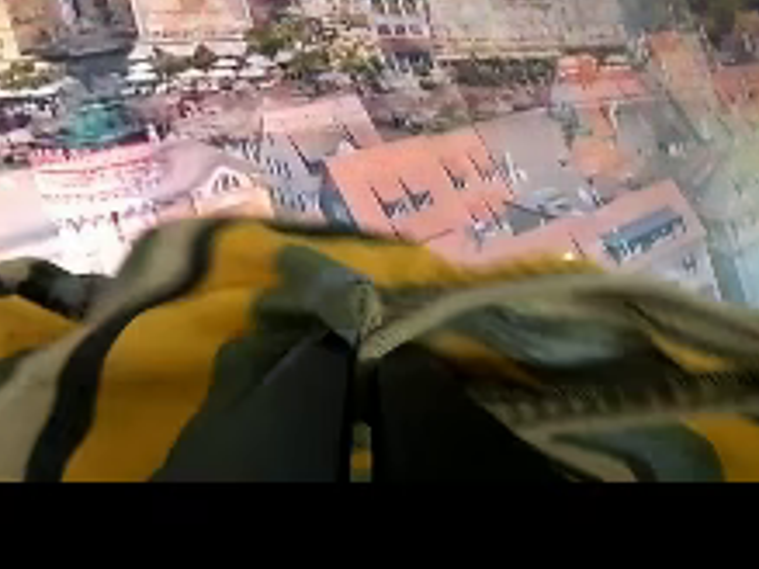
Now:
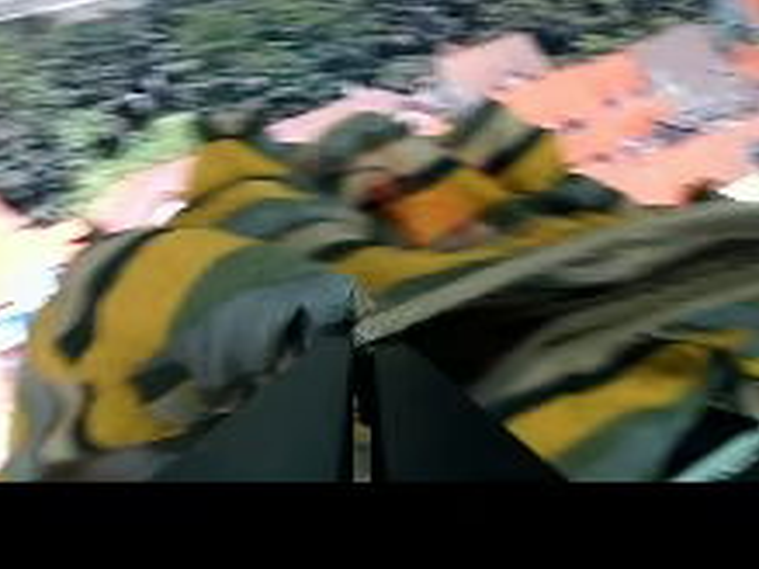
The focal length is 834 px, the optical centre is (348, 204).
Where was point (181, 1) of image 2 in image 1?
out of view
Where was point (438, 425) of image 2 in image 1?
on the gripper
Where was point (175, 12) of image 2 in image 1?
out of view
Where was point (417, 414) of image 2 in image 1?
on the gripper
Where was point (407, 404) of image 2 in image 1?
on the gripper
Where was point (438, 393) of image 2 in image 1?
on the gripper
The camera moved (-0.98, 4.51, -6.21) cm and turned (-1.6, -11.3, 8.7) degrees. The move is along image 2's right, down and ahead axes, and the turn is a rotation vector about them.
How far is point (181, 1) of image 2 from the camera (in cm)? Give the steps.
Same point in image 1: out of view, so can't triangulate
Depth by eye ≈ 46.9 cm
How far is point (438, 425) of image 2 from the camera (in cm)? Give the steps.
Same point in image 1: it moves with the camera, so can't triangulate
Depth by eye ≈ 11.7 cm
